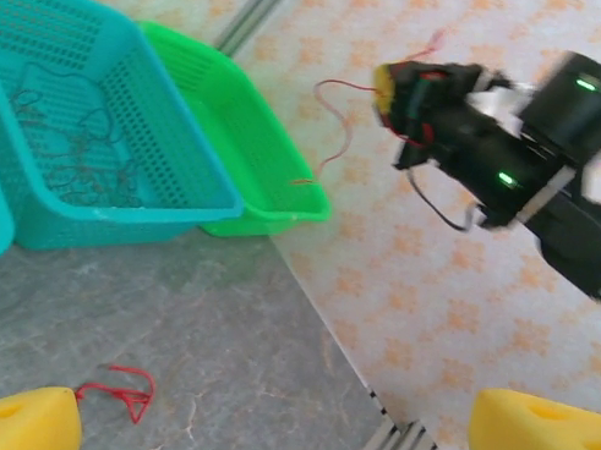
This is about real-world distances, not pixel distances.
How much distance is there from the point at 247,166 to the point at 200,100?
0.530ft

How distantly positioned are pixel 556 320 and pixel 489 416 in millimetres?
689

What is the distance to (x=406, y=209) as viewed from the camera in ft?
2.55

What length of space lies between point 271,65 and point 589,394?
28.19 inches

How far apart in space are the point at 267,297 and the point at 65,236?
12.51 inches

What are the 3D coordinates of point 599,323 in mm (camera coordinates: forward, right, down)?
(667, 399, 132)

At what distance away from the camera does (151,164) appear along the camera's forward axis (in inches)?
24.33

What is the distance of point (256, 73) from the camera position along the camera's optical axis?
89.2 centimetres

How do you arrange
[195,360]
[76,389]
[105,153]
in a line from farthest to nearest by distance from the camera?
[105,153]
[195,360]
[76,389]

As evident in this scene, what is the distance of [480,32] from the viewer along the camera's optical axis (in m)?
0.71

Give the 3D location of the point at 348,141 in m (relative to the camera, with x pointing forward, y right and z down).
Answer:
(0.815, 0.079, -0.140)

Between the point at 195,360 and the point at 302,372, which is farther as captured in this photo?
the point at 302,372

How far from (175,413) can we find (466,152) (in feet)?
1.17

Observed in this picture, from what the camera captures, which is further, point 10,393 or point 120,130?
point 120,130

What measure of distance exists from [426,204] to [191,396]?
1.520 feet

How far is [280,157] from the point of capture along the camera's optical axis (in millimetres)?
838

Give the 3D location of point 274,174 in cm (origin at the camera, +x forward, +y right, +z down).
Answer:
(84.0, -4.6, -8.8)

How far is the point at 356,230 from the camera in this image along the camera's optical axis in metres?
0.82

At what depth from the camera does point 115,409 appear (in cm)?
40.8

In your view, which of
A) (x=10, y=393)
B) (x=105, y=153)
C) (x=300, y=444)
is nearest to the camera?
(x=10, y=393)

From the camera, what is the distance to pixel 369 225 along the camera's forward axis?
2.642 feet

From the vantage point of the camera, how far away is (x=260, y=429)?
1.708 feet
